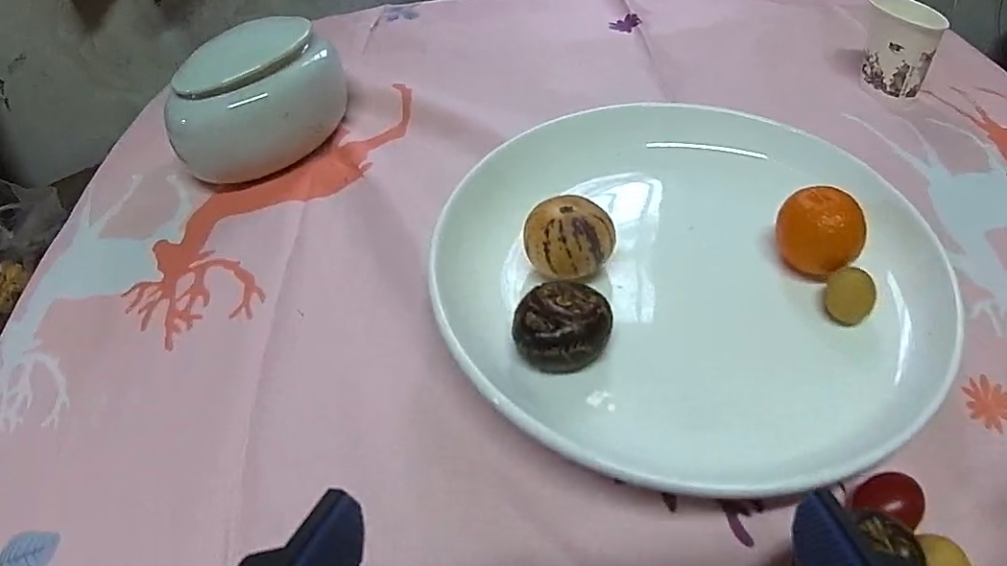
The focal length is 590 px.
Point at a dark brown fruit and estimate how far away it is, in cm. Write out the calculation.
Location: (563, 325)
Opposite edges: (512, 327), (612, 327)
Size in the image = 612 − 512 = 100 px
Real size ≈ 4.2 cm
Depth = focal length × real size ÷ size in the image = 590 × 4.2 ÷ 100 = 24.8 cm
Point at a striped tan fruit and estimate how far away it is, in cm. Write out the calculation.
Location: (569, 237)
Opposite edges: (522, 238), (615, 238)
Size in the image = 615 − 522 = 93 px
Real size ≈ 4.2 cm
Depth = focal length × real size ÷ size in the image = 590 × 4.2 ÷ 93 = 26.6 cm
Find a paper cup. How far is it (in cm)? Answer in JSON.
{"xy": [903, 45], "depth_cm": 37.4}
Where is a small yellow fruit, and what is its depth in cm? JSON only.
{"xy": [851, 296], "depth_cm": 25.5}
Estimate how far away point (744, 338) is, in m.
0.264
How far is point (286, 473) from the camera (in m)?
0.221
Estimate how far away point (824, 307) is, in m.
0.274
